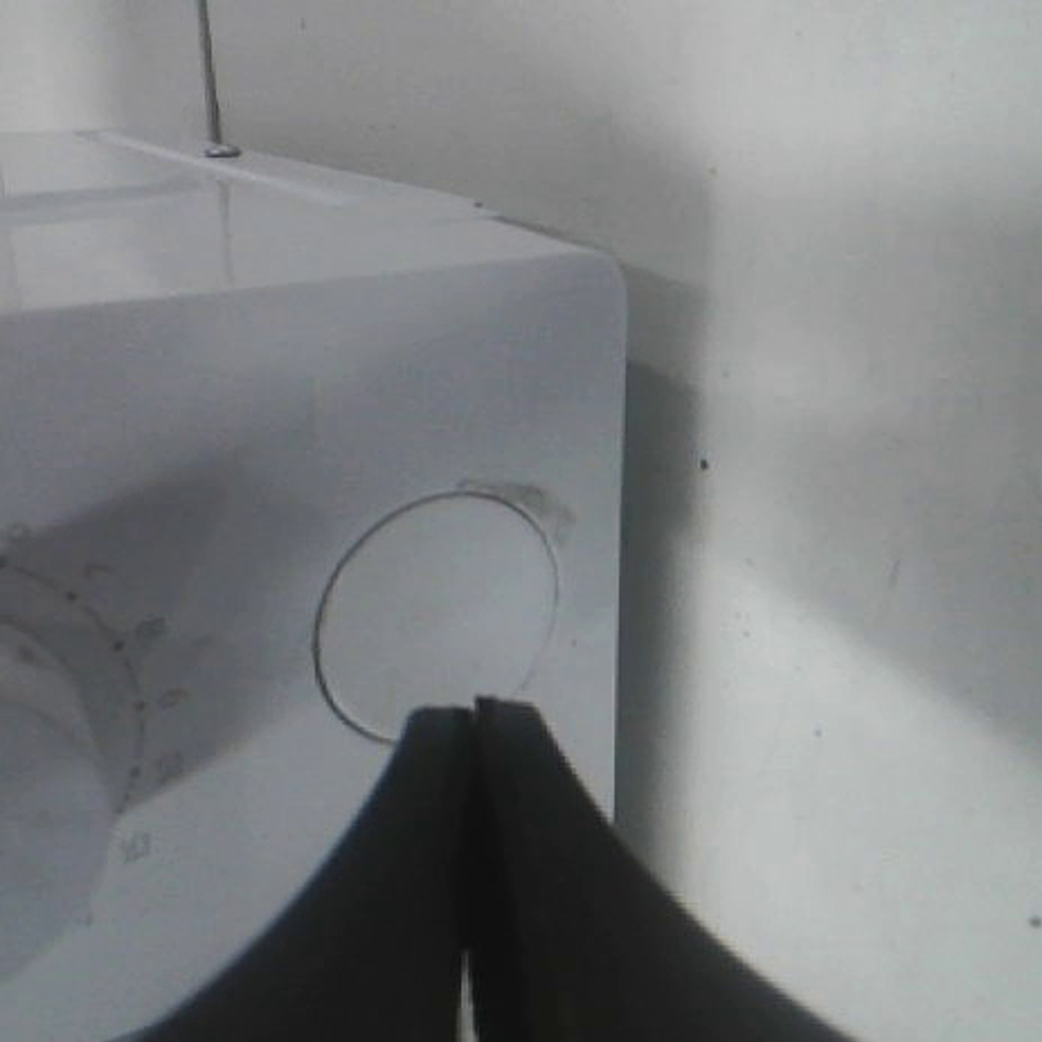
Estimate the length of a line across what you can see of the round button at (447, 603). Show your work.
Actual span ≈ 3.5 cm
Edge pixels: (317, 654), (554, 563)
Span in the image = √((554 - 317)² + (654 - 563)²) = 254 px
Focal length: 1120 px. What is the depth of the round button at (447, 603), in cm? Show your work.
Distance = focal length · actual span / span in the image = 1120 · 3.5 / 254 = 15.4 cm
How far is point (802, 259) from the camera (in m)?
0.14
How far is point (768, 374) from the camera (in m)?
0.15
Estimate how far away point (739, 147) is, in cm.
15.0
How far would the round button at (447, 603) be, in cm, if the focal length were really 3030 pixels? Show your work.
Distance = focal length · actual span / span in the image = 3030 · 3.5 / 254 = 41.8 cm
